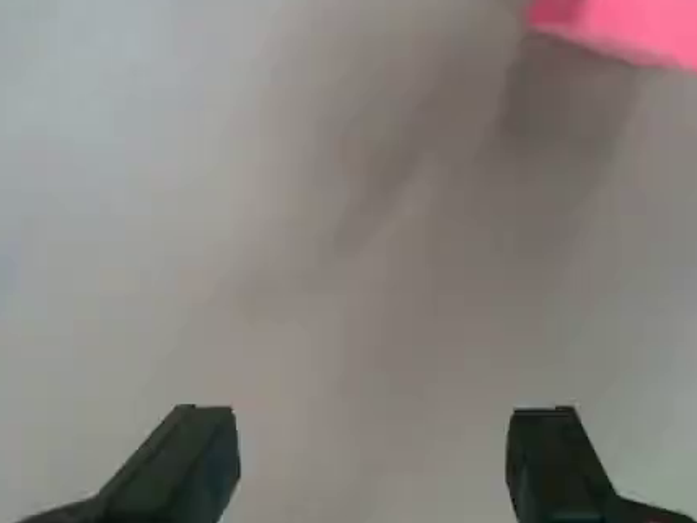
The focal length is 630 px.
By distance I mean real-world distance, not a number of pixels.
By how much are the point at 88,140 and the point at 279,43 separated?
0.293 ft

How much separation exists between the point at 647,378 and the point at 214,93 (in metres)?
0.28

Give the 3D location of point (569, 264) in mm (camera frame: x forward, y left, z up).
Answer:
(316, -114, -2)

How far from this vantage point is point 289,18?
10.29 inches

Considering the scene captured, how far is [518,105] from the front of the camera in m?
0.28

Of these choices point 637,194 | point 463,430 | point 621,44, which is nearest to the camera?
point 621,44

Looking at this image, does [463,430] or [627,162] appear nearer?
[627,162]

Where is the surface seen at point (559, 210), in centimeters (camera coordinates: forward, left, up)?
(30.5, -10.5, 2.5)

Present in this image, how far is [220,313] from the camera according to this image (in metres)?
0.31

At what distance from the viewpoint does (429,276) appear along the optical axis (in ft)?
1.02

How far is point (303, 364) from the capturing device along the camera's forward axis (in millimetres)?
321

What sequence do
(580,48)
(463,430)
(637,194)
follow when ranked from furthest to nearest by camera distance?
(463,430) > (637,194) > (580,48)

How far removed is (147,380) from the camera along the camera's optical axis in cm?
31.6

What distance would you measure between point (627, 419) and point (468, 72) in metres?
0.22

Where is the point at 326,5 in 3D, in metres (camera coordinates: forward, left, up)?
(0.261, 0.009, 0.108)

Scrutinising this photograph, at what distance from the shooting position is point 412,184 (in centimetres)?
29.2

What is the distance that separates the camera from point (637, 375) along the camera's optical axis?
34.5 cm

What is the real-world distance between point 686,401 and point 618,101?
18.8 centimetres

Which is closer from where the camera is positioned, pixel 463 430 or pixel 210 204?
pixel 210 204

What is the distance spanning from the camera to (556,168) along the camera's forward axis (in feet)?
0.97

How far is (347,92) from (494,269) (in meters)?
0.11

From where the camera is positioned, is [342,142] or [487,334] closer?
[342,142]

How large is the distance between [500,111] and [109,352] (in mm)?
214
